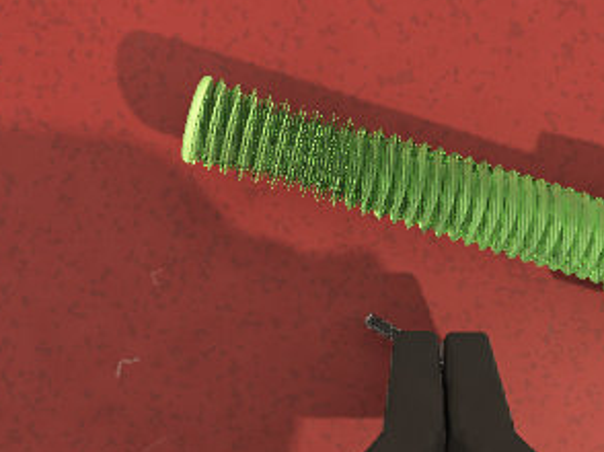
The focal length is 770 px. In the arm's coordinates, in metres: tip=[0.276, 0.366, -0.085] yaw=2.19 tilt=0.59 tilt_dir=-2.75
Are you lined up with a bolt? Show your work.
Bolt: pixel (485, 206)
Where the gripper would land: (435, 376)
Gap right in the picture: about 0.006 m
Gap up in the picture: about 0.033 m
Picture right, in the arm's axes = (cos(yaw), sin(yaw)) = (cos(2.19), sin(2.19)) = (-0.580, 0.814)
Picture up, in the arm's axes = (-sin(yaw), cos(yaw)) = (-0.814, -0.580)
Move = gap right * picture right + gap up * picture up = 0.006 * (-0.580, 0.814) + 0.033 * (-0.814, -0.580) = (-0.030, -0.014) m
New position = tip + move = (0.276, 0.366) + (-0.030, -0.014) = (0.246, 0.352) m
Distance to move = sqrt((-0.030)^2 + (-0.014)^2) = 0.033 m
Lined up (within 0.02 m)? 0.033 >= 0.02, so no
